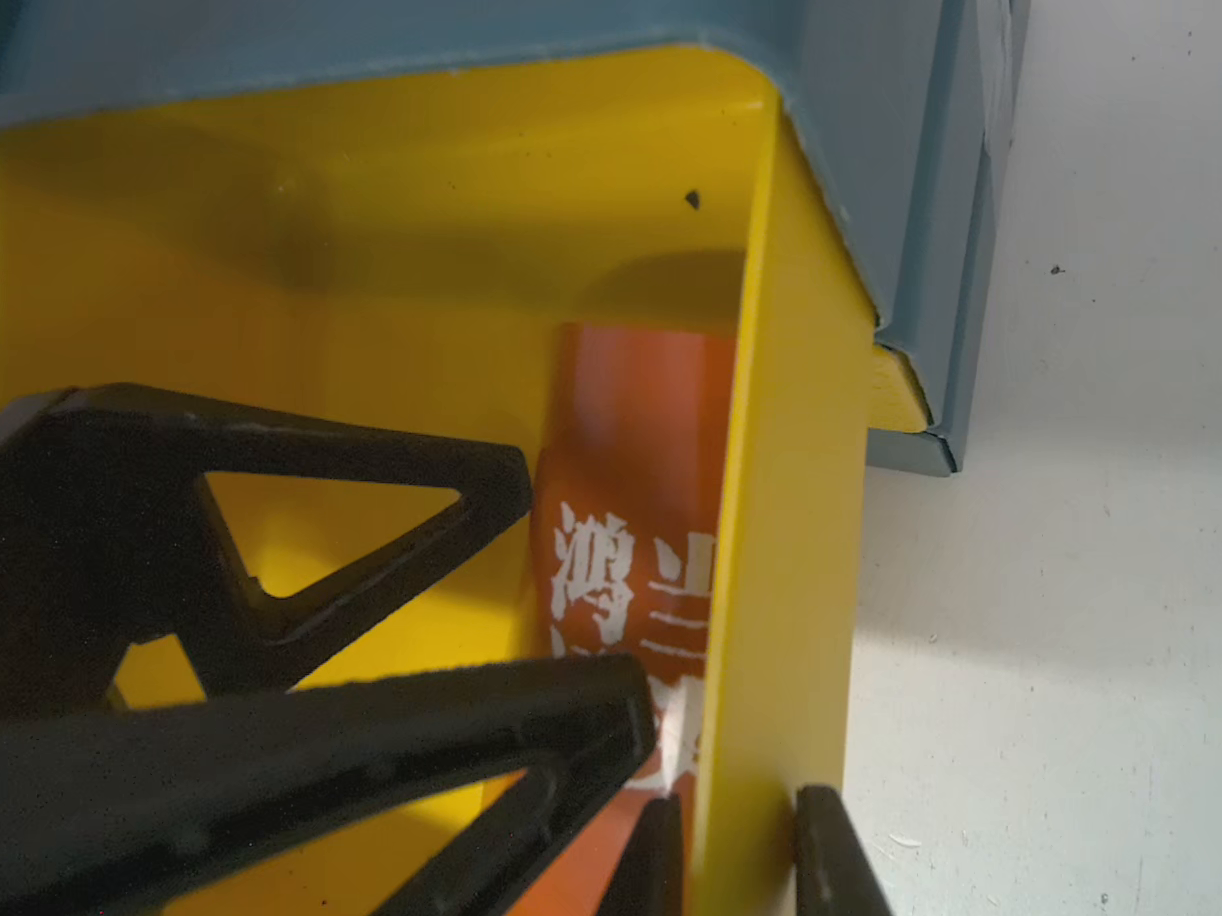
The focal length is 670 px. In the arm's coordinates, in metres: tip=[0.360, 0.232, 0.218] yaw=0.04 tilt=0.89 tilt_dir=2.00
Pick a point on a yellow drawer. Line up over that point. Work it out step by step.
Yellow drawer: at (806, 534)
Where the gripper would land: (917, 729)
Offset right in the image ≈ 0.016 m, ignoring height (the point only appears left of the landing spot because of the viewpoint)
Offset up in the image ≈ 0.035 m
Image right, in the arm's axes = (cos(yaw), sin(yaw)) = (cos(0.04), sin(0.04)) = (0.999, 0.040)
Image up, in the arm's axes = (-sin(yaw), cos(yaw)) = (-0.040, 0.999)
Move = offset right × image right + offset up × image up = 0.016 × (0.999, 0.040) + 0.035 × (-0.040, 0.999) = (0.015, 0.036) m
Goal = tip + move = (0.360, 0.232) + (0.015, 0.036) = (0.375, 0.268) m
Length of the move = √(0.015² + 0.036²) = 0.039 m
Lined up to begin with (within 0.02 m)? 0.039 ≥ 0.02, so no
